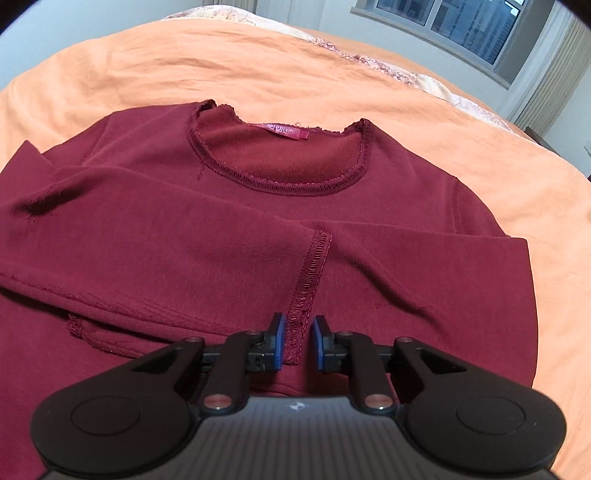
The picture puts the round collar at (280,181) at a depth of 204 millimetres.
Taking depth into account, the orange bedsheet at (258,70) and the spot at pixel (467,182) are 289 millimetres apart.
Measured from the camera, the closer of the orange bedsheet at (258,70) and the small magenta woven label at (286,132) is the small magenta woven label.
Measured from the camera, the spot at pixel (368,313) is 158 millimetres away.
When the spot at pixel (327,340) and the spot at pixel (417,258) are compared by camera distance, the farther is the spot at pixel (417,258).
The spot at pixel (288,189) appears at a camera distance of 200 millimetres.
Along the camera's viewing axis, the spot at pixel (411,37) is 1497 millimetres out.
